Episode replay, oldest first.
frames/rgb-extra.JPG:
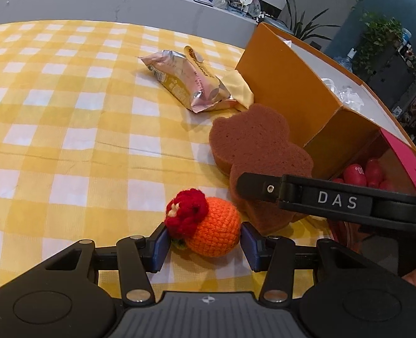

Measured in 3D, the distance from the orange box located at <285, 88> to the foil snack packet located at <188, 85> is 10.7 cm.
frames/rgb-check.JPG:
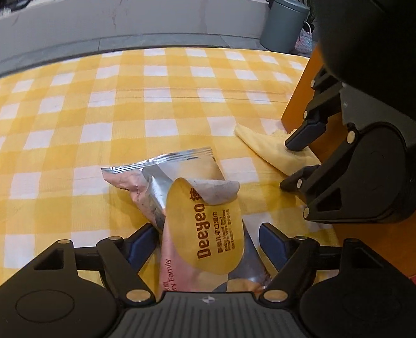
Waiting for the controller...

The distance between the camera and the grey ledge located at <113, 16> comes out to 103.6 cm.
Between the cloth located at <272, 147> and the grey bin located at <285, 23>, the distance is 136.5 cm.
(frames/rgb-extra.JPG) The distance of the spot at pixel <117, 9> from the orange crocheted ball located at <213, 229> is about 152.3 cm.
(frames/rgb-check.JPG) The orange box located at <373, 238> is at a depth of 15.2 cm.
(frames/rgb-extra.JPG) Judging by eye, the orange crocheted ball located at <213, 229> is 12.4 cm from the camera.
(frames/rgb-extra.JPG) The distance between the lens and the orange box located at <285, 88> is 23.8 cm.
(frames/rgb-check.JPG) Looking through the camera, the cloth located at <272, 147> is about 21.5 cm away.
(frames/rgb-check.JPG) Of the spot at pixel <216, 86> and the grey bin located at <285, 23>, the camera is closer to the spot at pixel <216, 86>.
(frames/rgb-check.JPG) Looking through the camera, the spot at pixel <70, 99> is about 22.1 cm away.
